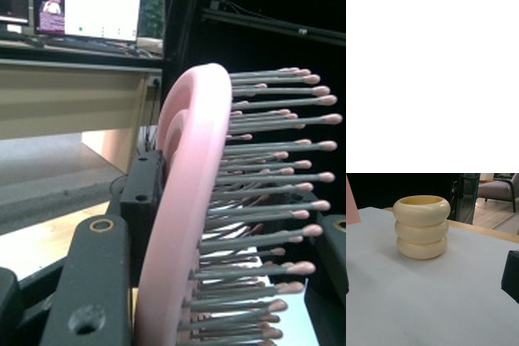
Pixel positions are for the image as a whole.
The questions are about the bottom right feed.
**the cream cup @ <422, 227> how wide
[A] 17 cm [B] 10 cm**
B

**Guess how far the cream cup @ <422, 227> is from the lens.
[A] 54 cm [B] 26 cm [C] 234 cm [D] 113 cm**
B

